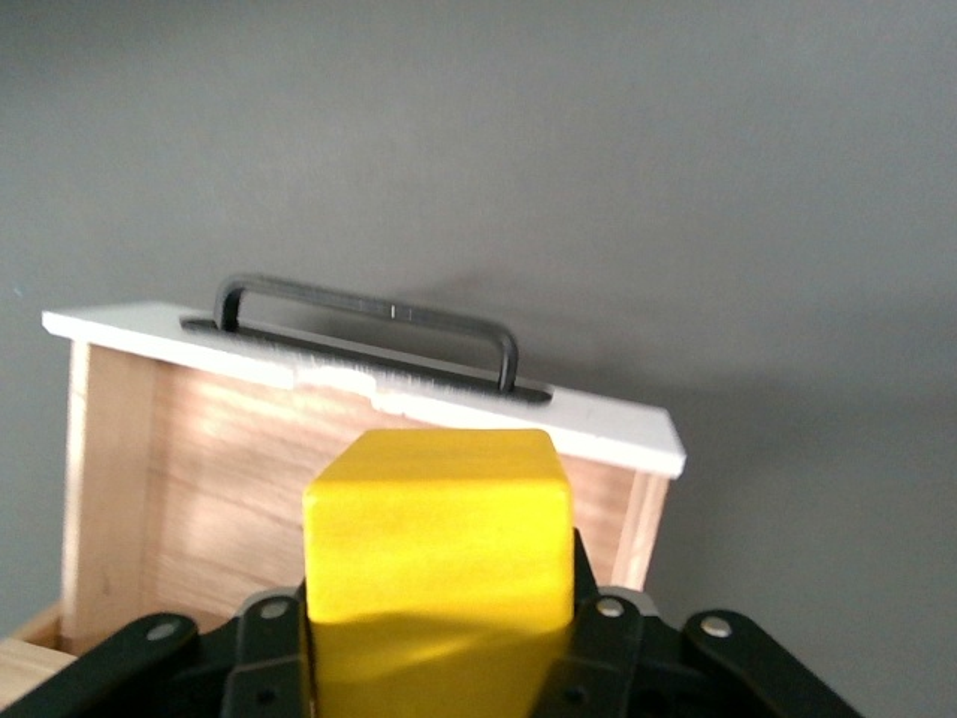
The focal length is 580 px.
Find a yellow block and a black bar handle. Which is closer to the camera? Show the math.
Yellow block: at (440, 549), depth ≈ 10.2 cm
Black bar handle: at (266, 284), depth ≈ 31.3 cm
Compare the depths: 10.2 < 31.3
Closer to the camera: yellow block
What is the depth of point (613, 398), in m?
0.416
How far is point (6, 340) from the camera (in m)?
0.499
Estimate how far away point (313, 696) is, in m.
0.105
